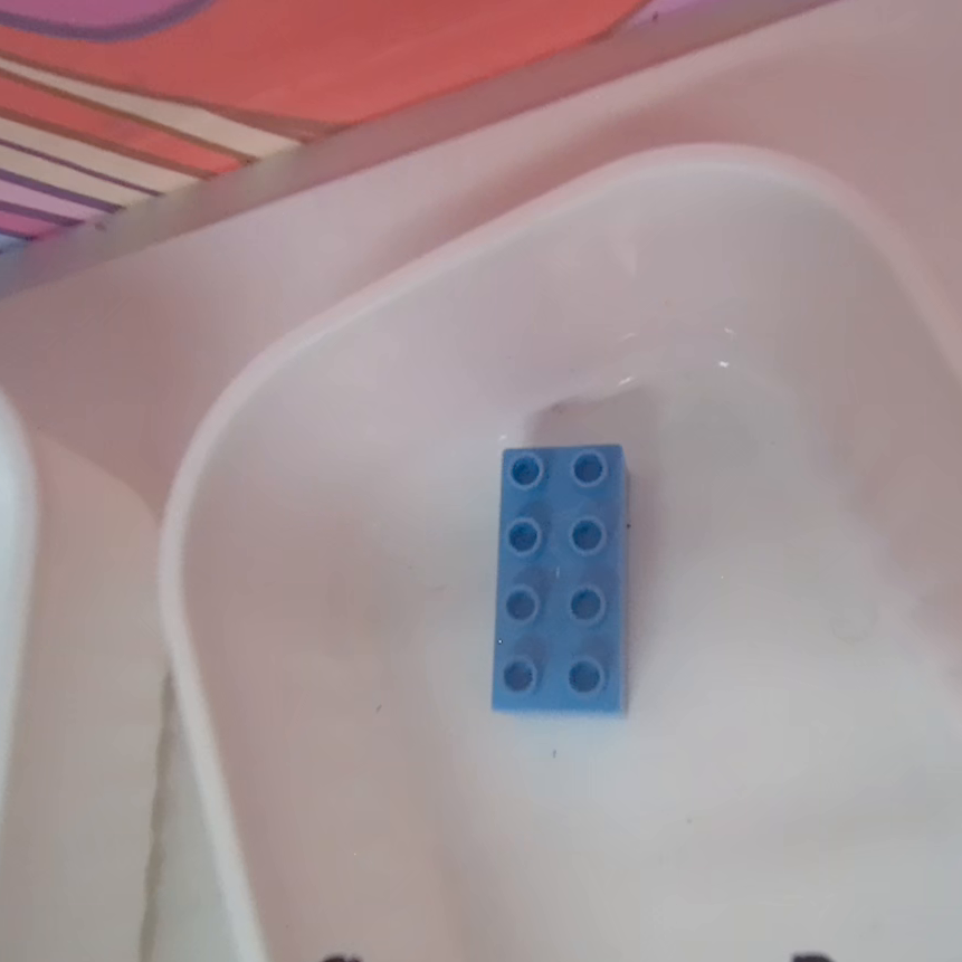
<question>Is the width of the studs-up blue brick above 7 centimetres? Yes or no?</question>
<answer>No</answer>
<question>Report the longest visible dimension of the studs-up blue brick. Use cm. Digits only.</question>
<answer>6.1</answer>
